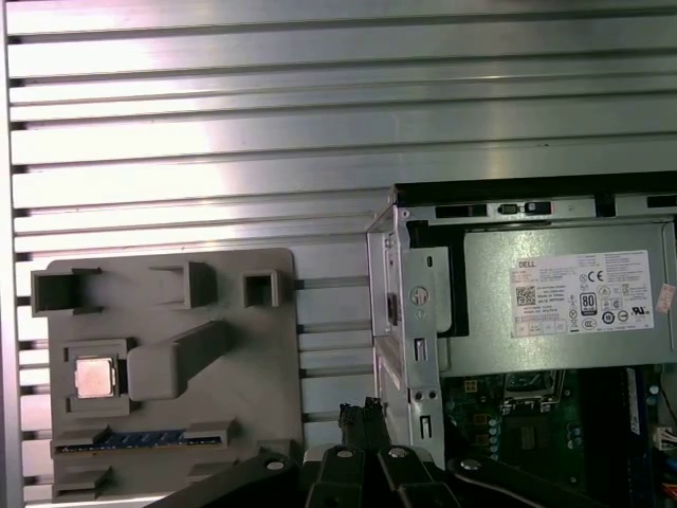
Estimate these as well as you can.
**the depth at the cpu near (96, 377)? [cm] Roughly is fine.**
Its depth is about 35 centimetres.

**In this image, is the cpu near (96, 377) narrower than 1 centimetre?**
no

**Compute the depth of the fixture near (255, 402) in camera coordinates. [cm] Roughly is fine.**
It's about 37 centimetres away.

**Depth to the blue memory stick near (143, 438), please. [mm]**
Looks like 350 millimetres.

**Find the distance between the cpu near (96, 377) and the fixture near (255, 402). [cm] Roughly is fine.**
It comes to 14 centimetres.

